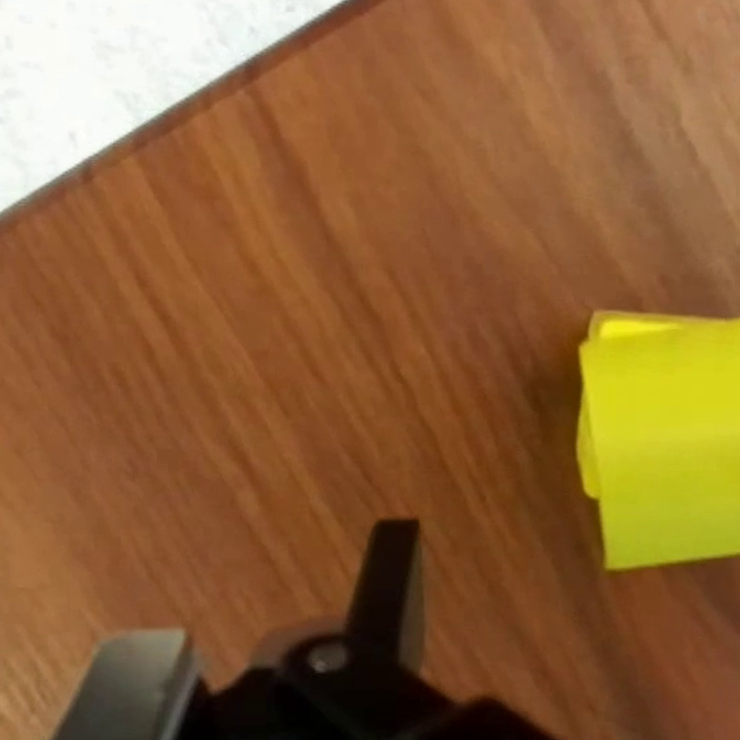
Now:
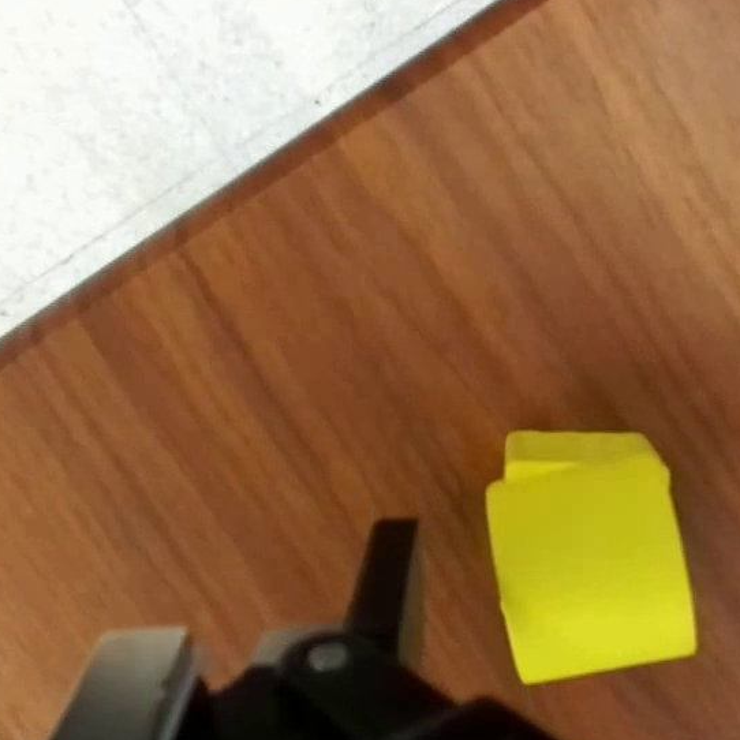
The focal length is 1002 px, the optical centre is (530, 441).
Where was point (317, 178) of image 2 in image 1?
[403, 15]
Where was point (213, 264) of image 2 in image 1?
[284, 105]
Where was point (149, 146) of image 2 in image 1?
hidden
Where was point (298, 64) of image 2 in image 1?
hidden
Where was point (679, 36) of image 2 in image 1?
out of view
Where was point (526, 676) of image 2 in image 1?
[613, 561]
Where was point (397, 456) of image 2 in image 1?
[470, 330]
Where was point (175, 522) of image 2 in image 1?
[223, 389]
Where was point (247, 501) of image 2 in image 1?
[303, 371]
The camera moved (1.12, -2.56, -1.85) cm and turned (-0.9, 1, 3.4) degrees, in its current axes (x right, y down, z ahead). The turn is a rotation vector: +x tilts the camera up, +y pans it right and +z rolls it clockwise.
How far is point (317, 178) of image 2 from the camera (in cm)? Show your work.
Same point in image 1: (403, 15)
Lens distortion: small
Corrected for the turn = (403, 15) rotated by (0.9, -1, -3.4) degrees = (358, 4)
Disparity in y = 4 - 178 = -174 px
Pixels from centre = 4 - 441 = -437 px
Depth = (focal length · move down - pixels from centre · move ahead) / disparity = (1002 · (-2.56) - (-437) · (-1.85)) / (-174) = (-2565.12 - 808.45) / (-174) = -3373.57 / (-174) = 19.4 cm
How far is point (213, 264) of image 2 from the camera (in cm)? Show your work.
Same point in image 1: (284, 105)
Lens distortion: small
Corrected for the turn = (284, 105) rotated by (0.9, -1, -3.4) degrees = (244, 102)
Disparity in y = 102 - 264 = -162 px
Pixels from centre = 102 - 441 = -339 px
Depth = (focal length · move down - pixels from centre · move ahead) / disparity = (1002 · (-2.56) - (-339) · (-1.85)) / (-162) = (-2565.12 - 627.15) / (-162) = -3192.27 / (-162) = 19.7 cm
